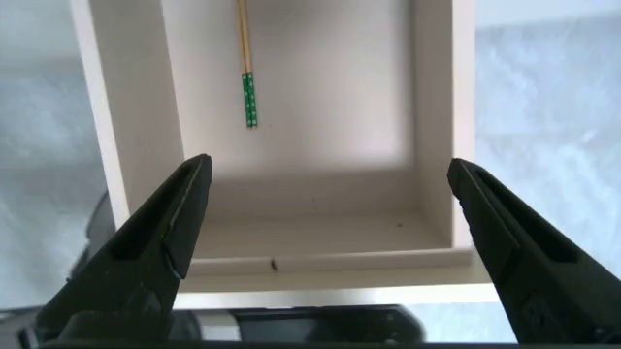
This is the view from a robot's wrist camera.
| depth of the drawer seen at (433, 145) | 0.35 metres. |
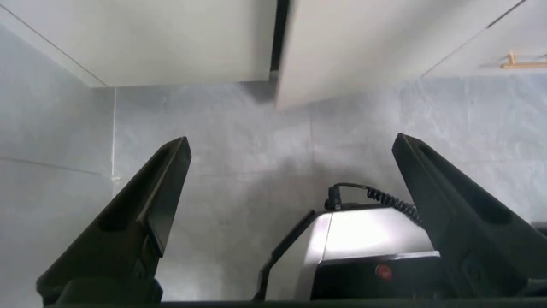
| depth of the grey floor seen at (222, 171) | 0.78 metres. |
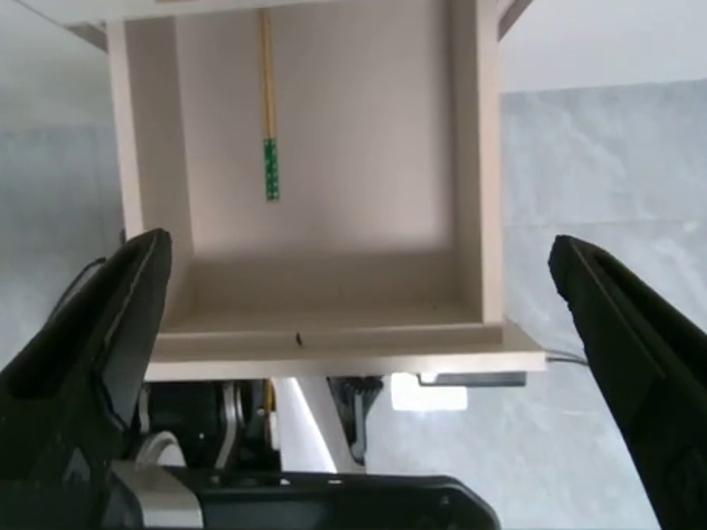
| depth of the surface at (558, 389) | 1.01 metres. |
